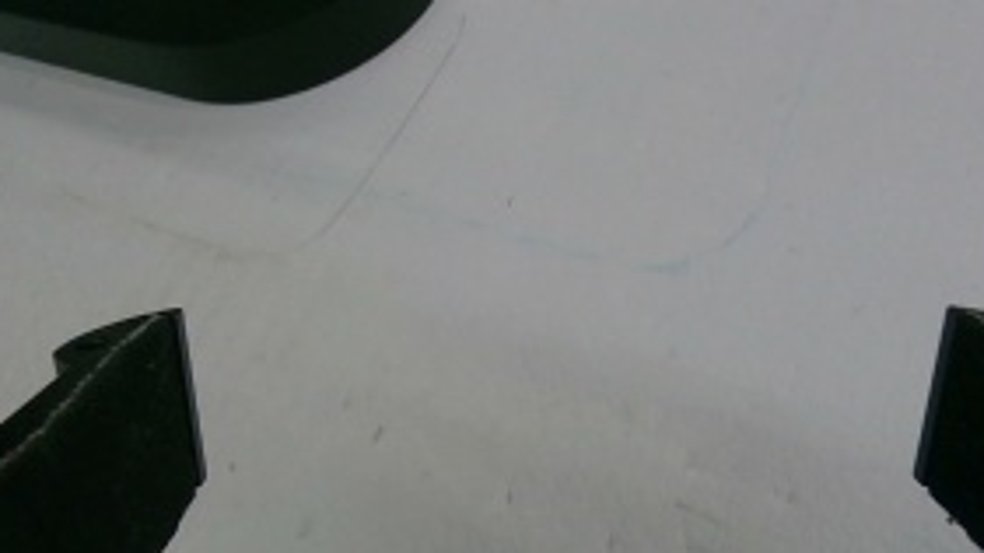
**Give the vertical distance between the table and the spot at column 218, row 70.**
19 millimeters

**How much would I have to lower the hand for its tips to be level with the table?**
96 millimeters

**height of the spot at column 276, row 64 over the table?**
17 millimeters

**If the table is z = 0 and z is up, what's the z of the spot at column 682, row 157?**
0 millimeters

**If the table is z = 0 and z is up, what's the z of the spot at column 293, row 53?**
20 millimeters

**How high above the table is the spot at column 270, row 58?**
20 millimeters

